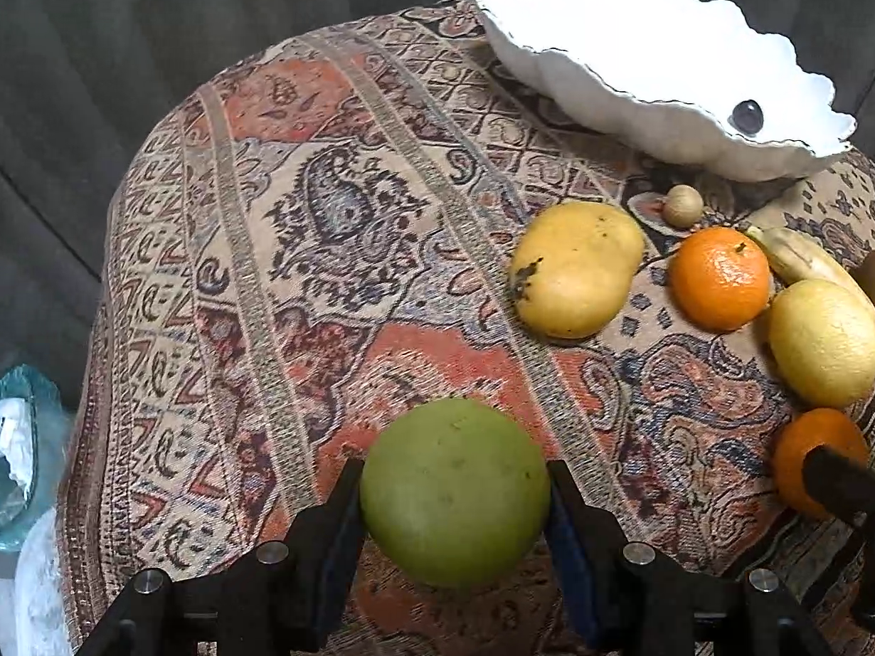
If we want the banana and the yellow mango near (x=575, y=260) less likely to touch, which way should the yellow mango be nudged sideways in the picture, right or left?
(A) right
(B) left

(B)

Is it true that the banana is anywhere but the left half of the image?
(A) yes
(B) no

(A)

